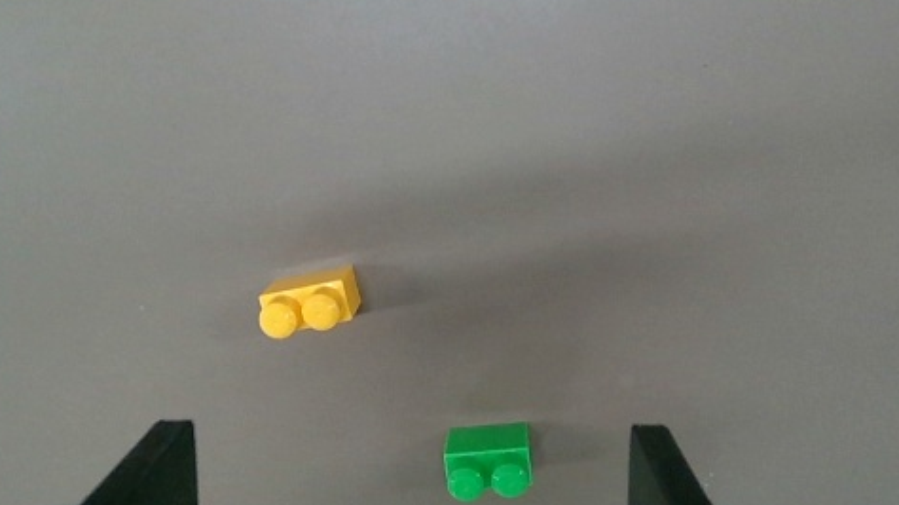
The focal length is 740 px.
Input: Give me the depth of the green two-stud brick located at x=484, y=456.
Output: It's about 53.6 cm away.
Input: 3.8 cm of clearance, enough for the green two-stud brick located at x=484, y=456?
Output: No
